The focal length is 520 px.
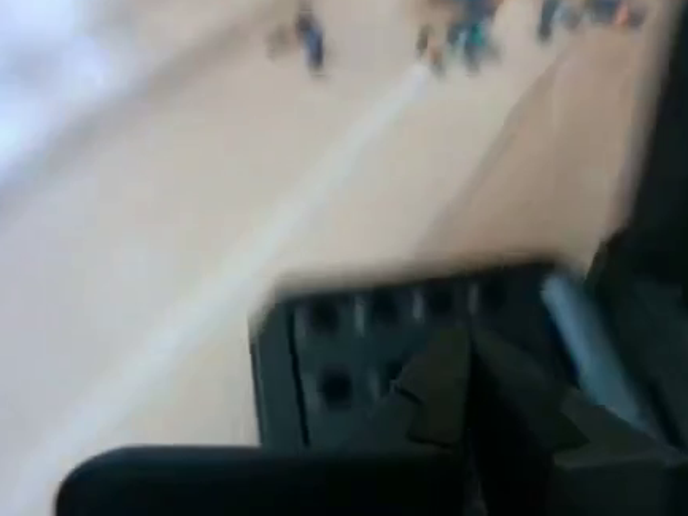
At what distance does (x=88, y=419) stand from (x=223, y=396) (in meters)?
0.032

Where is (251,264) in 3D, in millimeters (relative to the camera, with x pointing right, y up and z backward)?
(-28, -2, -164)

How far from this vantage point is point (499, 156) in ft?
0.638

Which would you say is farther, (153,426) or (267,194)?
(267,194)

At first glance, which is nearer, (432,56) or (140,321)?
(140,321)

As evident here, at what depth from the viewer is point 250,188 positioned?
0.597ft

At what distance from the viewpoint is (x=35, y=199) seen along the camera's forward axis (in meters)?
0.177

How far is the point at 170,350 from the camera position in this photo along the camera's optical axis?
5.77 inches

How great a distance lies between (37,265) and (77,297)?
0.059ft

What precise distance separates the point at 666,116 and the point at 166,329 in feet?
0.433

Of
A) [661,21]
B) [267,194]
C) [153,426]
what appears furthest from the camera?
[661,21]

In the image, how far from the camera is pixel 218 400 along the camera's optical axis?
0.138 m

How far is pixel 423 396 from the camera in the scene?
0.231ft

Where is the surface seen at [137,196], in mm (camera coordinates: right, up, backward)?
(-67, 20, -179)

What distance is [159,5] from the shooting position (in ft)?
0.805

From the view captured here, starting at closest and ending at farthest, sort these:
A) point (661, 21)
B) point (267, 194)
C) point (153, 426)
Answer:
point (153, 426), point (267, 194), point (661, 21)

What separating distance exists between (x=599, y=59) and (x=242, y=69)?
0.547 feet

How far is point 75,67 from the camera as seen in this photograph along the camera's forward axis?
21.7cm

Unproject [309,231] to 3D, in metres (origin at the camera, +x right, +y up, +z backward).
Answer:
(-0.011, 0.009, -0.172)

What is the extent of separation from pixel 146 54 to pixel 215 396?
155mm

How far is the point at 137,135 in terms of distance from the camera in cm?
19.6

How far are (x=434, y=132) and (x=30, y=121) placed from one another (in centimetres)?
14.7
